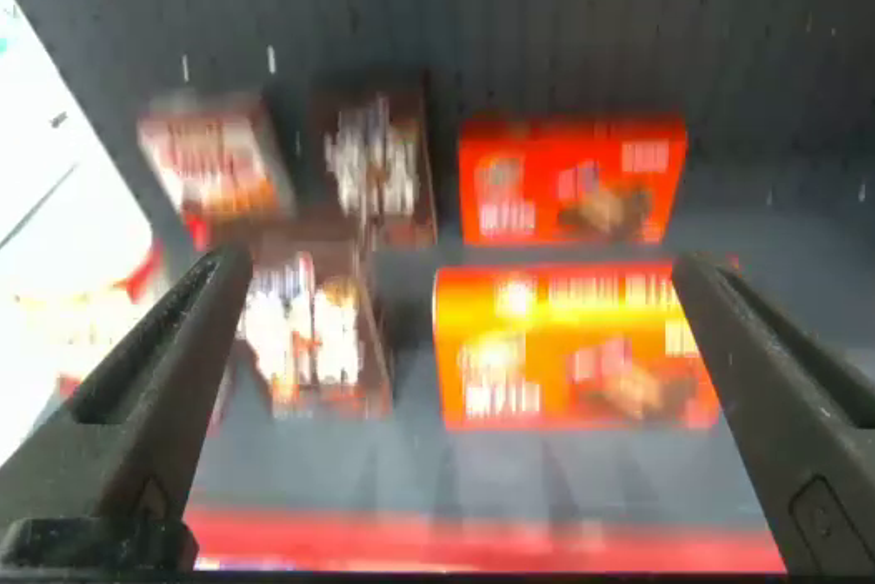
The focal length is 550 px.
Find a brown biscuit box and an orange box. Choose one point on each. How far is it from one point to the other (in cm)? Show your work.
Brown biscuit box: at (370, 120), depth ≈ 43.0 cm
Orange box: at (564, 182), depth ≈ 43.9 cm
Difference in the image plane ≈ 16.4 cm
Depth difference = 43.9 − 43.0 = 0.9 cm
Distance = √(difference in the image plane² + depth difference²) = √(16.4² + 0.9²) = 16.4 cm
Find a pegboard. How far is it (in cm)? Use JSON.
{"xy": [802, 70], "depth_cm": 41.4}
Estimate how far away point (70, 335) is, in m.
0.311
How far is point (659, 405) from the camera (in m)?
0.336
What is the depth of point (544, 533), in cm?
31.4
